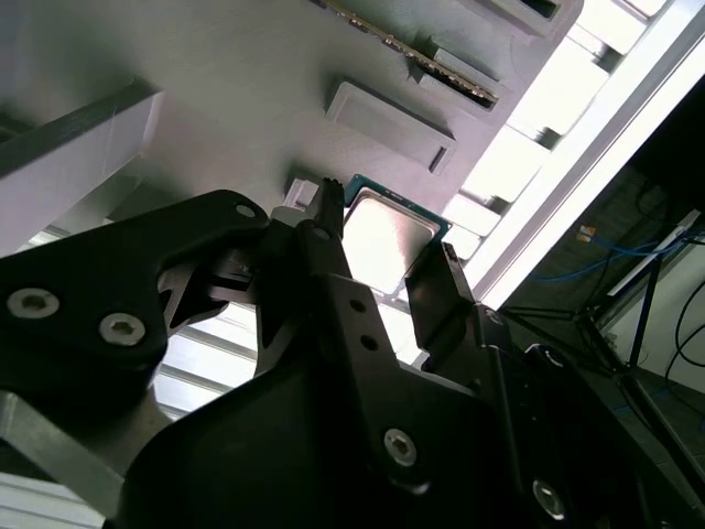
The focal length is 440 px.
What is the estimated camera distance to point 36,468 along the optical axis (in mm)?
66

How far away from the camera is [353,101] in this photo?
0.182 meters

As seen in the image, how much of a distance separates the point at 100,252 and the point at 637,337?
3.902 feet

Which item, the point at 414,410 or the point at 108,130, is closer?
the point at 414,410

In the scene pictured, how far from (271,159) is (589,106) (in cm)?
15.1

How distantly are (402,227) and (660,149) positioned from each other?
1.165 metres

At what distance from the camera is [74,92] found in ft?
0.625

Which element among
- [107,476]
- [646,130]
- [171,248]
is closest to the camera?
[107,476]

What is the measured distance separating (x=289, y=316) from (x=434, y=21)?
0.142m

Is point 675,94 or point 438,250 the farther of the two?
point 675,94

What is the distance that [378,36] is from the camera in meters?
0.170

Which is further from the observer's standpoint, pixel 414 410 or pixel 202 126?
pixel 202 126

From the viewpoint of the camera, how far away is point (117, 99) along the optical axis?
16.9cm

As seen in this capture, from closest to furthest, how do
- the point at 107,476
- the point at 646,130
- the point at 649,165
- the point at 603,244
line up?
the point at 107,476, the point at 646,130, the point at 649,165, the point at 603,244

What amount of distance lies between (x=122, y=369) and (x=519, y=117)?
7.81 inches

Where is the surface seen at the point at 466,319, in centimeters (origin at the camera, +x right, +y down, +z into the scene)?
(3.2, 1.6, 12.3)

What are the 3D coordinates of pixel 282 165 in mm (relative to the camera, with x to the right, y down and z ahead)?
(-33, -46, 208)

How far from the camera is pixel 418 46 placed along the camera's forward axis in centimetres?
18.1

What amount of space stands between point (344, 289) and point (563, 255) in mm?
1303

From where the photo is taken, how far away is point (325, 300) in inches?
3.43

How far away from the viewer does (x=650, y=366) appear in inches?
51.41

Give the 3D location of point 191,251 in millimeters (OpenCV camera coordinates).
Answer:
(-33, -2, 90)

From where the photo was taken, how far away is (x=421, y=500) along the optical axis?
6.0 centimetres
